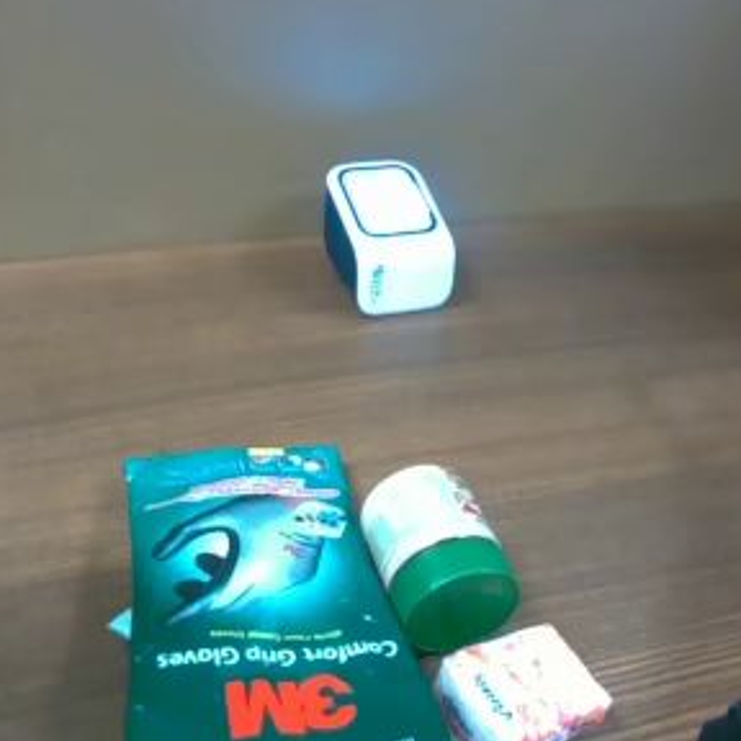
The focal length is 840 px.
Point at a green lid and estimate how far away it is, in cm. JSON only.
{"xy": [456, 580], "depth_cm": 41.7}
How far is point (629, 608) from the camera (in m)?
0.486
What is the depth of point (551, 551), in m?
0.516
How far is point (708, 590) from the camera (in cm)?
50.0
